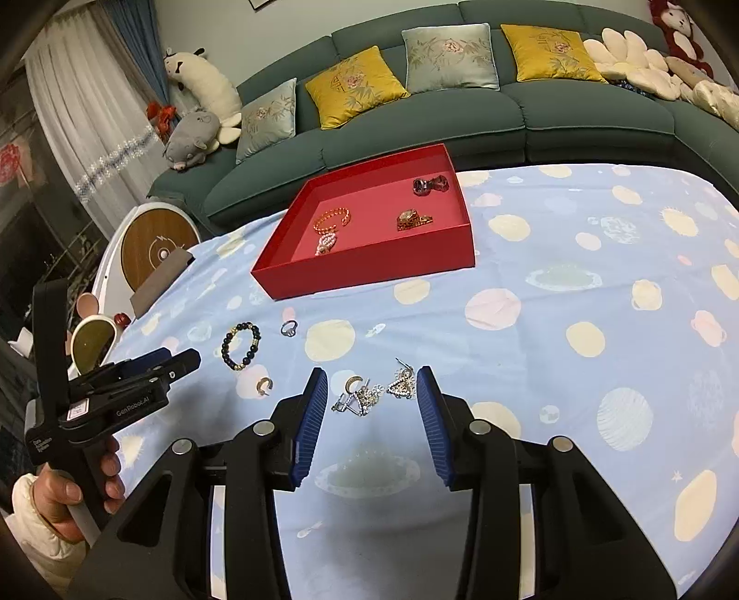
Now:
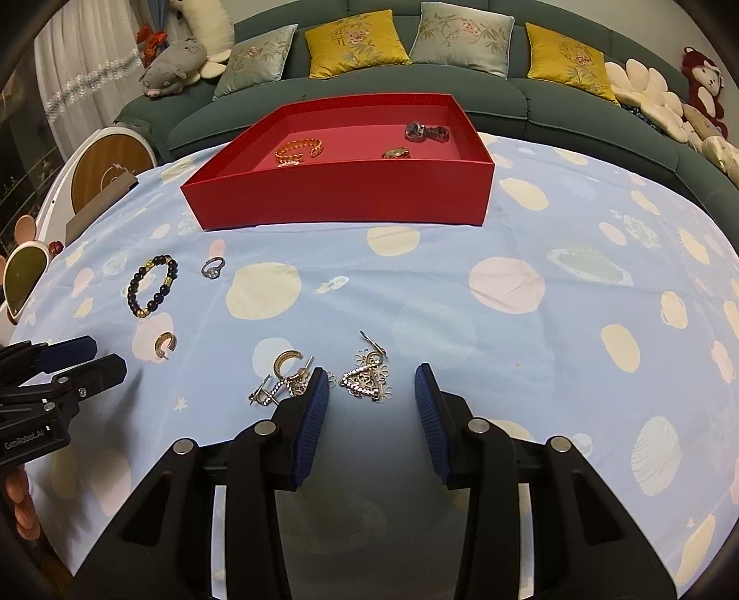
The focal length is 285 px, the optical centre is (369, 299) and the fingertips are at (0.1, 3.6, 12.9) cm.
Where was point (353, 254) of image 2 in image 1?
[386, 307]
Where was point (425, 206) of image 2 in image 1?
[430, 263]
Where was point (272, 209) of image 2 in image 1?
[324, 281]
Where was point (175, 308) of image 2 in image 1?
[266, 360]
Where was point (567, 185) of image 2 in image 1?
[549, 205]
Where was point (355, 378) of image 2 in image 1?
[395, 386]
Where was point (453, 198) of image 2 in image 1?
[449, 253]
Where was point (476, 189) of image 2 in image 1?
[463, 243]
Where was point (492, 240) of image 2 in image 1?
[482, 277]
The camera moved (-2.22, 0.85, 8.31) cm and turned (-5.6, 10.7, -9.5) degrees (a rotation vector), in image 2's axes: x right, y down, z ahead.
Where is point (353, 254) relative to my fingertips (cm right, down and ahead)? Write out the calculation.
Same point in image 1: (386, 307)
Lens distortion: small
Corrected for the turn = (386, 307) rotated by (5.6, -10.7, 9.5) degrees = (334, 277)
Parallax in y = 277 - 254 = 23 px
Pixels from centre = 277 - 299 = -22 px
Depth = (focal length * move down - pixels from centre * move ahead) / parallax = (285 * 0.85 - (-22) * 8.31) / 23 = (242.25 - (-182.82)) / 23 = 425.07 / 23 = 18.5 cm
Right of the camera = (x - centre x) * depth / focal length = (353 - 369) * 18.5 / 285 = -1.0 cm
Down from the camera = (y - centre y) * depth / focal length = (254 - 299) * 18.5 / 285 = -2.9 cm
From the fingertips = (right, down, depth) - fingertips = (-1.0, -2.9, 18.5) - (0.1, 3.6, 12.9) = (-1.1, -6.5, 5.6) cm
If I closed now, would that point be between the fingertips? no
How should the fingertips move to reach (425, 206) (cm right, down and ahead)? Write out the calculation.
Same point in image 1: (430, 263)
Lens distortion: small
Corrected for the turn = (430, 263) rotated by (5.6, -10.7, 9.5) degrees = (384, 242)
Parallax in x = 384 - 425 = -41 px
Pixels from centre = 384 - 369 = 15 px
Depth = (focal length * move right - pixels from centre * move ahead) / parallax = (285 * (-2.22) - 15 * 8.31) / (-41) = (-632.7 - 124.65) / (-41) = -757.35 / (-41) = 18.5 cm
Right of the camera ~ 3.8 cm
Down from the camera ~ -6.4 cm
From the fingertips = (right, down, depth) - fingertips = (3.8, -6.4, 18.5) - (0.1, 3.6, 12.9) = (3.7, -10.0, 5.6) cm
If I closed now, would that point be between the fingertips? no
